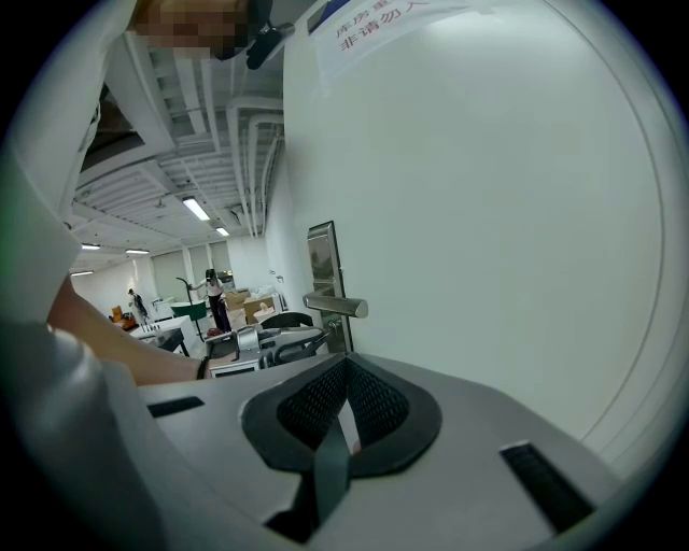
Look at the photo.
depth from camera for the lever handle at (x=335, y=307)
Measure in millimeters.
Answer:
211
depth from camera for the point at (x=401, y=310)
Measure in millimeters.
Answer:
209
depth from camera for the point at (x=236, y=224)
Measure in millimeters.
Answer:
3718
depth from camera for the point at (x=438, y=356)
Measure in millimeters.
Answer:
178
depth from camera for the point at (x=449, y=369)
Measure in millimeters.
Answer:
169
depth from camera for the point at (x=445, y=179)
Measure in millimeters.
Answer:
138
